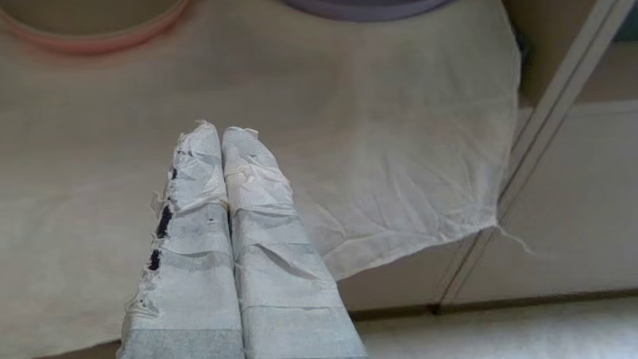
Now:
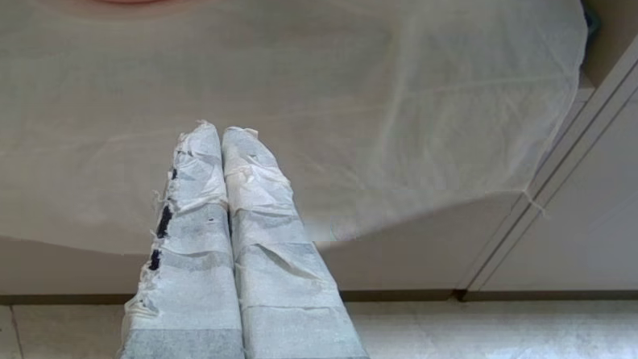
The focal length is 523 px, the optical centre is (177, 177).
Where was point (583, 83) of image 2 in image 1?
[522, 104]
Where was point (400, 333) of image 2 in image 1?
[380, 351]
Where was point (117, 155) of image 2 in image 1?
[87, 202]
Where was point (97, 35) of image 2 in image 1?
[60, 86]
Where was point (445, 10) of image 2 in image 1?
[390, 44]
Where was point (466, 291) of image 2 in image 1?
[439, 305]
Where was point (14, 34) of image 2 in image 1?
out of view
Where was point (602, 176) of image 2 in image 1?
[552, 187]
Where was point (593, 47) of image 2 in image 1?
[527, 69]
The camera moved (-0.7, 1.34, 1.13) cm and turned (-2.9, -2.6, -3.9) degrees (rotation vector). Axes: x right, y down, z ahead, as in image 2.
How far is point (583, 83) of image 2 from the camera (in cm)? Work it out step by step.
Same point in image 1: (522, 104)
Lens distortion: small
Without the rotation = (522, 104) rotated by (2.9, 2.6, 3.9) degrees = (565, 100)
Parallax in x = 565 - 583 = -18 px
Pixels from centre = 565 - 177 = 388 px
Depth = (focal length * move right - pixels from centre * move ahead) / parallax = (523 * (-0.7) - 388 * 1.13) / (-18) = (-366.1 - 438.44) / (-18) = -804.54 / (-18) = 44.7 cm
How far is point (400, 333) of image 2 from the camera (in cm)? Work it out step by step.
Same point in image 1: (380, 351)
Lens distortion: small
Without the rotation = (380, 351) rotated by (2.9, 2.6, 3.9) degrees = (393, 339)
Parallax in x = 393 - 400 = -7 px, too small to triangulate
Estimated depth ≈ 73.9 cm
